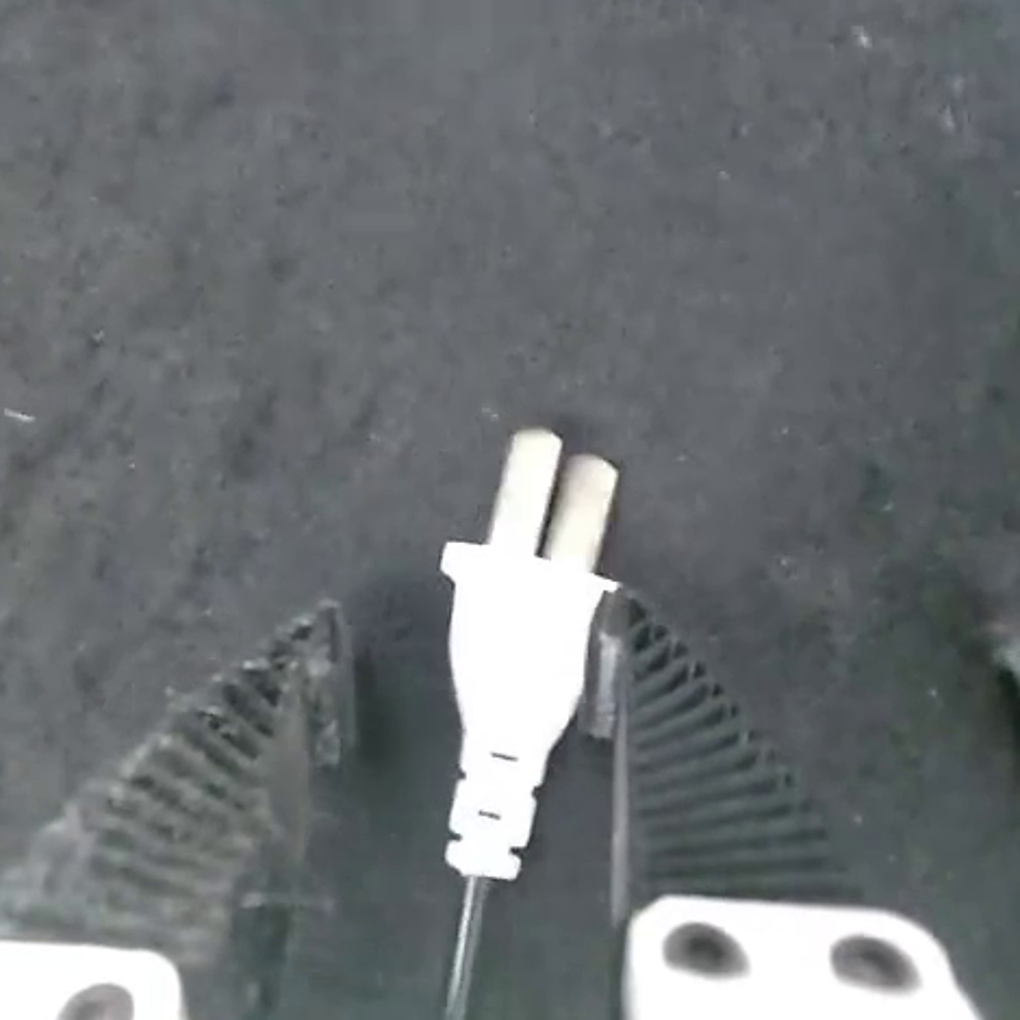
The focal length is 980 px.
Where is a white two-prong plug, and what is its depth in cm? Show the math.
Pixel: (526, 606)
Edges: (529, 430), (529, 834)
Apparent size = 834 − 430 = 404 px
Actual size ≈ 5.0 cm
Distance = focal length × actual size ÷ apparent size = 980 × 5.0 ÷ 404 = 12.1 cm
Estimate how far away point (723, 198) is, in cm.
12.4
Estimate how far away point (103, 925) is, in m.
0.079
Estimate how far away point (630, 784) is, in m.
0.095
